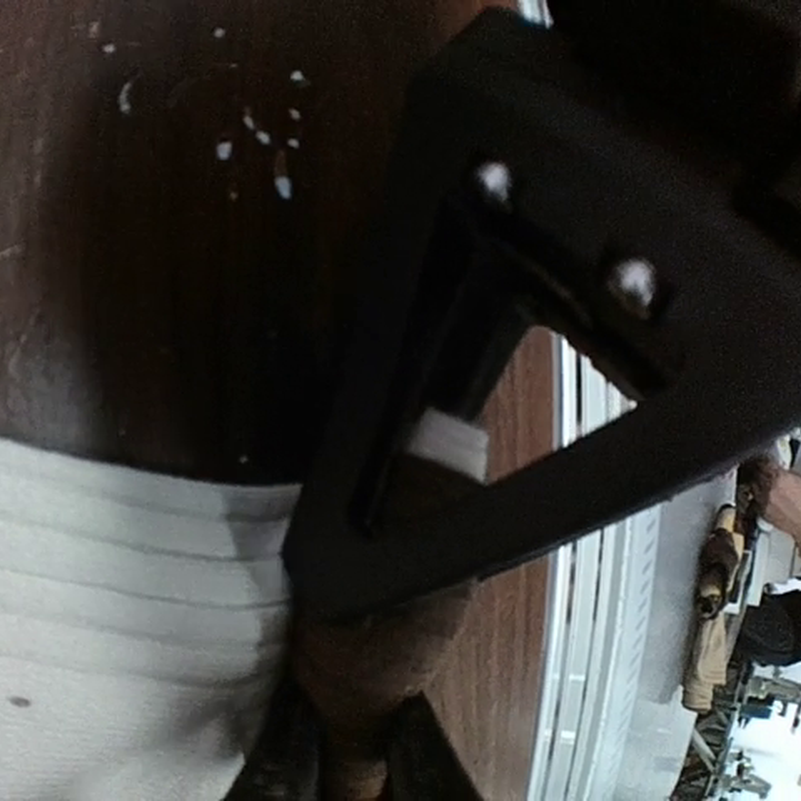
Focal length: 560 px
[request] Give the fingertip-relative position of the ribbed cream-white fabric sock at column 32, row 624, gripper frame. Use cm. Roughly is fine. Answer in a sentence.
[reply] It's 4cm left, 4cm up and 2cm back.
